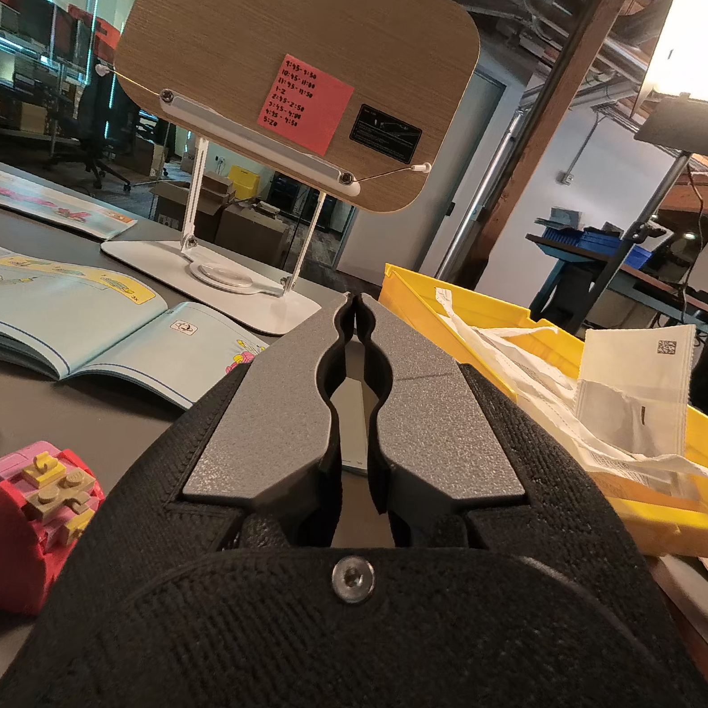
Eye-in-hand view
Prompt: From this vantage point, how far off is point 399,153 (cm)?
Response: 37.1cm

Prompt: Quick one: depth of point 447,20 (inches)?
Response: 14.0in

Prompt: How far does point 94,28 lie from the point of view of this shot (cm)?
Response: 380.4cm

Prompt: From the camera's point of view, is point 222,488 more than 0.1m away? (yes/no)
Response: no

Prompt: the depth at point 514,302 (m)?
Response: 4.907m

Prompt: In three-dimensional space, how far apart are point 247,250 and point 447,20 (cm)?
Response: 259.9cm

